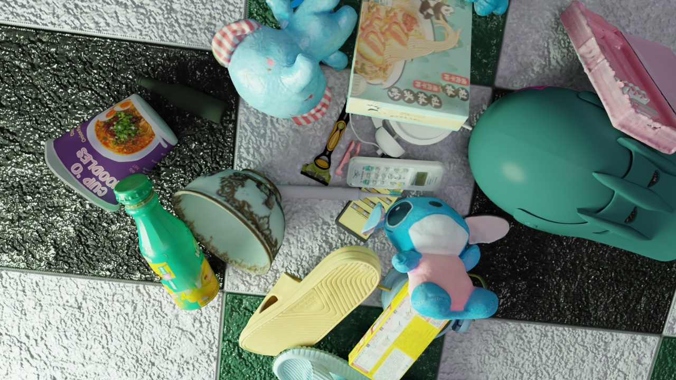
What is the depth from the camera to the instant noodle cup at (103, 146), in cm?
63.1
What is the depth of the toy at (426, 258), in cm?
65.6
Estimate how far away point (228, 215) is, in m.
0.611
